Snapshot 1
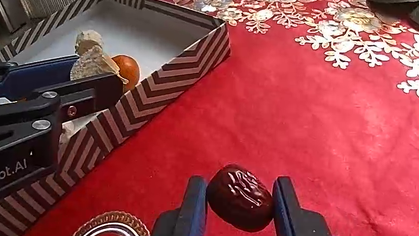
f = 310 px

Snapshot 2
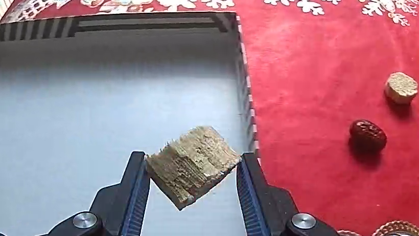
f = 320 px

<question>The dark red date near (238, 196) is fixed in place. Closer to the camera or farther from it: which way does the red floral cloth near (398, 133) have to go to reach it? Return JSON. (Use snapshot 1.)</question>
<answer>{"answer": "closer"}</answer>
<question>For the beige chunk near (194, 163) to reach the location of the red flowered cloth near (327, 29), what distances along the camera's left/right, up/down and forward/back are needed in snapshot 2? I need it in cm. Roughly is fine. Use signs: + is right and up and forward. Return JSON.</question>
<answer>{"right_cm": 12, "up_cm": 8, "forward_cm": 17}</answer>
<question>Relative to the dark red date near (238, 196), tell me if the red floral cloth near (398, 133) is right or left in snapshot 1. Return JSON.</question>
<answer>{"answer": "right"}</answer>
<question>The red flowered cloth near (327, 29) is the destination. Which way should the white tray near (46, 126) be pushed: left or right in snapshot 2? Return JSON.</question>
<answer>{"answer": "right"}</answer>
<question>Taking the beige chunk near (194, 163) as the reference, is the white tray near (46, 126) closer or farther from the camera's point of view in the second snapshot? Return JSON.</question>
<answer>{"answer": "farther"}</answer>
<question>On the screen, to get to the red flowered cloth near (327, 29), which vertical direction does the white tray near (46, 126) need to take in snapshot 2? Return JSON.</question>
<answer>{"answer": "up"}</answer>
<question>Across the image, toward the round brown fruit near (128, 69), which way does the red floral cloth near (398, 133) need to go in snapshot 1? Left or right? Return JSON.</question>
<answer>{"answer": "left"}</answer>
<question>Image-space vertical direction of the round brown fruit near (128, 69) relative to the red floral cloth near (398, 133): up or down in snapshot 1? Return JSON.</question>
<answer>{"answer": "up"}</answer>
